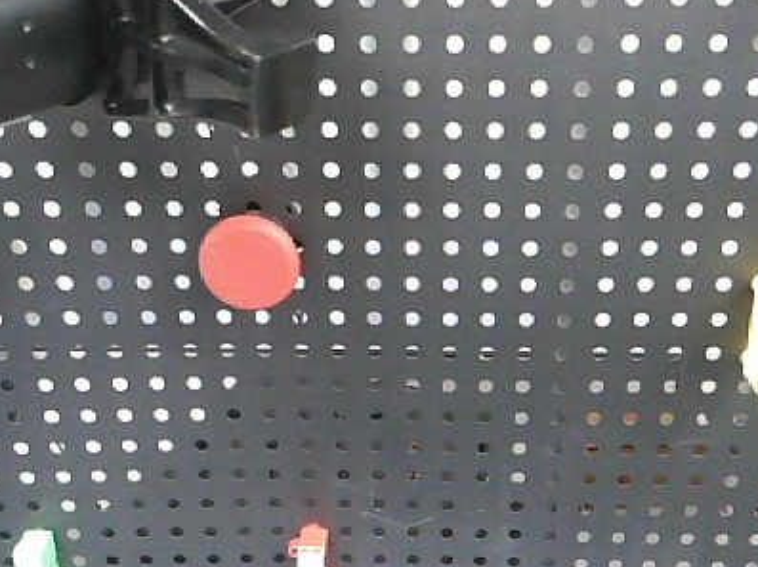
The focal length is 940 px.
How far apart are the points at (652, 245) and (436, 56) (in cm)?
11.2
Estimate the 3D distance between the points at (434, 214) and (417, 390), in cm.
7.9
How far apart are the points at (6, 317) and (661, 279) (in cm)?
27.2
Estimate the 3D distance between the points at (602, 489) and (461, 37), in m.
0.206
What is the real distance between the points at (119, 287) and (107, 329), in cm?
2.0
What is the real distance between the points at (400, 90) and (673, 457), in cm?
19.9
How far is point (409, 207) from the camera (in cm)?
37.1
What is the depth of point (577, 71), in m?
0.347
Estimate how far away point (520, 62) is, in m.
0.345
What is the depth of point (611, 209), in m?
0.368
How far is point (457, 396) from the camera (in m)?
0.408
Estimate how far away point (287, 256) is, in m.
0.359
